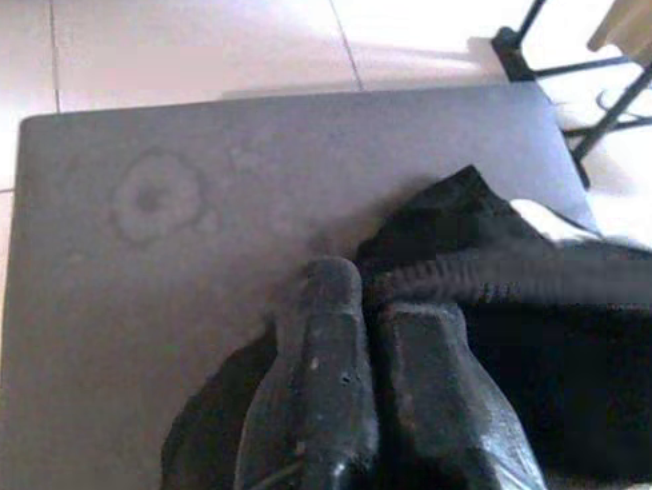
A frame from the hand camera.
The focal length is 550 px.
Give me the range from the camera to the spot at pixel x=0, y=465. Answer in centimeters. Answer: about 41.0 cm
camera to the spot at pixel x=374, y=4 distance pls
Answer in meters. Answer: about 1.112 m
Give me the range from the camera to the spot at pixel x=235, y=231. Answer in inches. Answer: about 19.0 in
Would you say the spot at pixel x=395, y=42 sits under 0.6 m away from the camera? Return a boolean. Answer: false
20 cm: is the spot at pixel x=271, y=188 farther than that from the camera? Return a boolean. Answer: true
